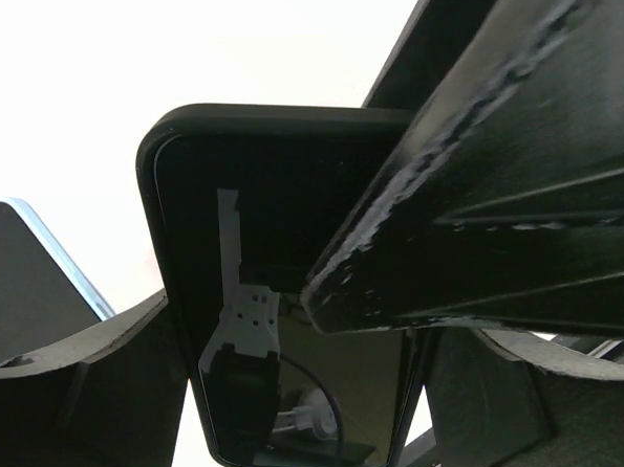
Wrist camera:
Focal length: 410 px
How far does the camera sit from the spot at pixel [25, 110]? 25.0 cm
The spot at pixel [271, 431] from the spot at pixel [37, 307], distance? 18.7 cm
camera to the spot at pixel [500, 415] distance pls 7.6 cm
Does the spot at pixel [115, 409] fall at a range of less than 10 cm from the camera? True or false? True
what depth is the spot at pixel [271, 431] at 13.8 cm
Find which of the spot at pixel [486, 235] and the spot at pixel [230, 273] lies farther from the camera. The spot at pixel [230, 273]
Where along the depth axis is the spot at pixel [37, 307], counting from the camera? 24.5 cm
